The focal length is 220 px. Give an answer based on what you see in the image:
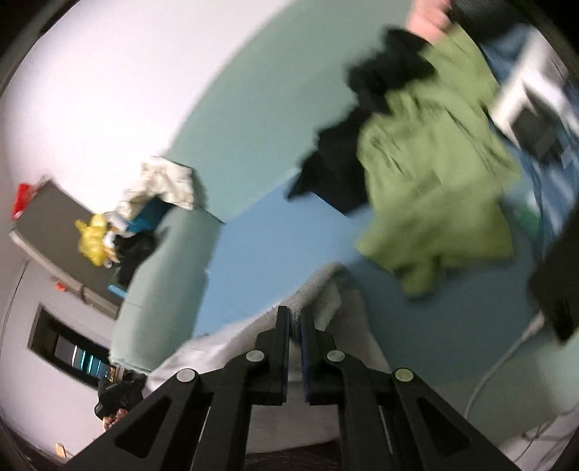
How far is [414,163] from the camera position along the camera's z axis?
25.8cm

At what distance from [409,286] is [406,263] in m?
0.028

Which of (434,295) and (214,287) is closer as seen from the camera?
(434,295)

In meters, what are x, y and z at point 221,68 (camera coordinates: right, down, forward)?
(-0.176, -0.472, 0.421)

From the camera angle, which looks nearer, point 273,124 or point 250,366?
point 250,366

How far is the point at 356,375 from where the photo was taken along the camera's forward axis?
0.207ft

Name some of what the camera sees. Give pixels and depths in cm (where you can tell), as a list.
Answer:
- white cable [507, 355]
- green garment [434, 188]: 23.1 cm
- seat [275, 236]: 50.6 cm

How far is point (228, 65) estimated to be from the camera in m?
0.394

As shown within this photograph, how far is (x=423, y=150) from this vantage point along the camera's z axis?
0.788ft

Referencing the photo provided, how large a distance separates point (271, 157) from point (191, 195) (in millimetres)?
309

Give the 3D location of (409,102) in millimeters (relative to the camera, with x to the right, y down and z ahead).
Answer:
(190, -230, 256)

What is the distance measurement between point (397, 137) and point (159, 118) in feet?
2.274

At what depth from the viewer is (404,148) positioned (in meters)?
0.271

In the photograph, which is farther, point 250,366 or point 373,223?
point 373,223

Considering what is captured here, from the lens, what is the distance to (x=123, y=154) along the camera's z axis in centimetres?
63.2

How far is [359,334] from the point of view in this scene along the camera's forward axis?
0.756 ft

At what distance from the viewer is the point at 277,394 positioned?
0.062 m

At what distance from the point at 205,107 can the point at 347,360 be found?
654 mm
